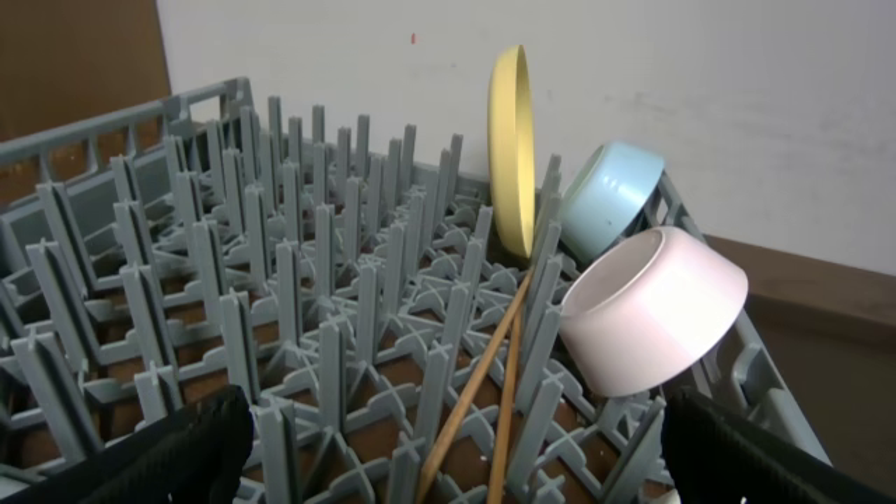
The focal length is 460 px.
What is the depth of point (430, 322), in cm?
34.2
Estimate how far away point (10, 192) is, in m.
0.433
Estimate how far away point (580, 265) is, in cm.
43.4
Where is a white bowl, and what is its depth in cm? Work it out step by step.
Pixel: (654, 300)
Edge pixels: (577, 364), (718, 254)
Apparent size = √((718 − 577)² + (364 − 254)²) = 179 px
Actual size ≈ 10.2 cm
Depth = focal length × actual size / apparent size = 460 × 10.2 / 179 = 26.2 cm
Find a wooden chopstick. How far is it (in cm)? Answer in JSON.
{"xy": [452, 426], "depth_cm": 24.7}
